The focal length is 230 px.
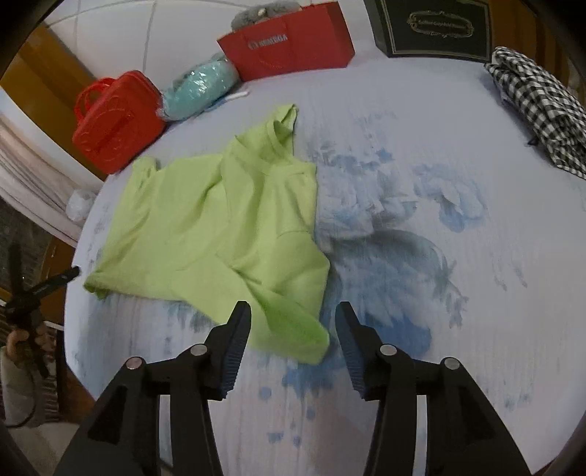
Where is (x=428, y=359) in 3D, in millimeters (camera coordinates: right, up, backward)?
(101, -81, -129)

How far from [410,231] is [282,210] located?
12.1cm

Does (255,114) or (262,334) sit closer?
(262,334)

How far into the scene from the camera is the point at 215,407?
170 millimetres

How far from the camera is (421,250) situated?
0.164 metres

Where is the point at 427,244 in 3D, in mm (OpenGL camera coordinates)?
(113, 4, -163)

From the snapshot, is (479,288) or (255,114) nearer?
(479,288)

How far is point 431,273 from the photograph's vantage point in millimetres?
153

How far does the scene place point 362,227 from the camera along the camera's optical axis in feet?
0.628

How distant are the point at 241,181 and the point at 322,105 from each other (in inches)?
7.23

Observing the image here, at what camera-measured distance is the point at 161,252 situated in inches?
10.98

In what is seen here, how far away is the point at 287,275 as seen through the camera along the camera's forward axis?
0.184 metres

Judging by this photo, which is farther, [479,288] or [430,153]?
[430,153]

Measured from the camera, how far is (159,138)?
1.672 ft

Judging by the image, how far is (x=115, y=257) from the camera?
323mm

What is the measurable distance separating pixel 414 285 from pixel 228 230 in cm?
18.3

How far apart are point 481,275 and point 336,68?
436mm

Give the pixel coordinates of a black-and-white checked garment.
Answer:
[542,106]
